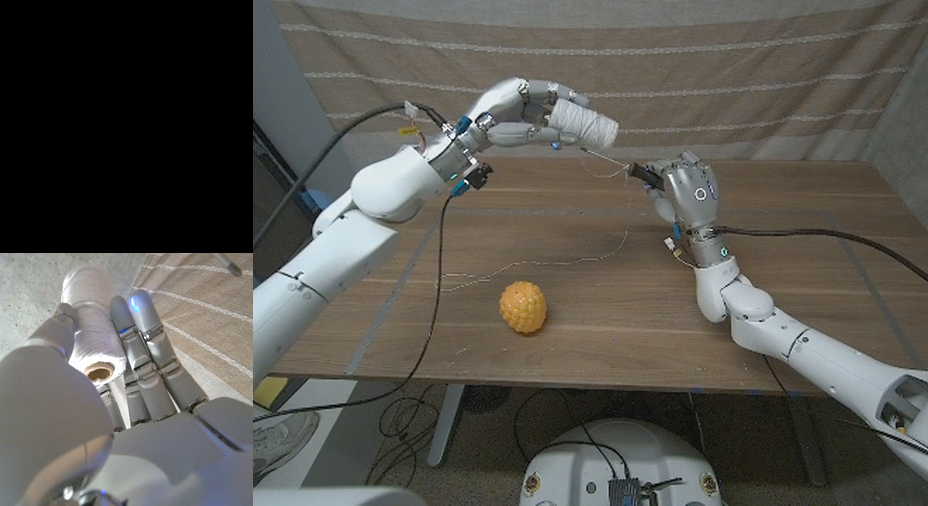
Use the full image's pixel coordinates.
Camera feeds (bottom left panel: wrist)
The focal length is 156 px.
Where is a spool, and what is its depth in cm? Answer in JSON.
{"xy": [93, 330], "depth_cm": 11.5}
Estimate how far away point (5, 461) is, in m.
0.043
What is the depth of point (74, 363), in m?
0.112
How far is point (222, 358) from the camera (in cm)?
48.3
